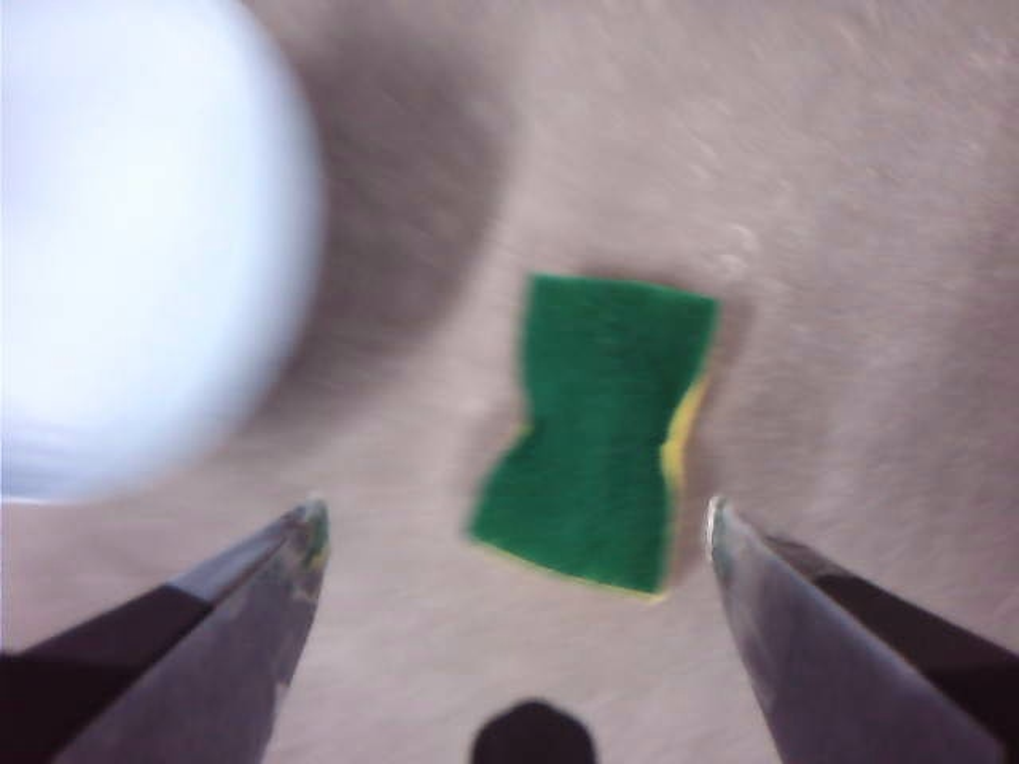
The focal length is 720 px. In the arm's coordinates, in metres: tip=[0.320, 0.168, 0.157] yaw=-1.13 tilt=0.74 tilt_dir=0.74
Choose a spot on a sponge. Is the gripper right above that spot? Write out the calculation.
Sponge: pixel (575, 500)
Going straight down, the gripper lands at: (625, 589)
Error right in the picture ≈ -0.012 m
Error up in the picture ≈ 0.027 m
Picture right, in the arm's axes = (cos(yaw), sin(yaw)) = (cos(-1.13), sin(-1.13)) = (0.427, -0.904)
Picture up, in the arm's axes = (-sin(yaw), cos(yaw)) = (0.904, 0.427)
Move = error right · picture right + error up · picture up = -0.012 · (0.427, -0.904) + 0.027 · (0.904, 0.427) = (0.019, 0.022) m
New position = tip + move = (0.320, 0.168) + (0.019, 0.022) = (0.339, 0.190) m
Distance to move = √(0.019² + 0.022²) = 0.029 m
Lined up (within 0.02 m)? 0.029 ≥ 0.02, so no
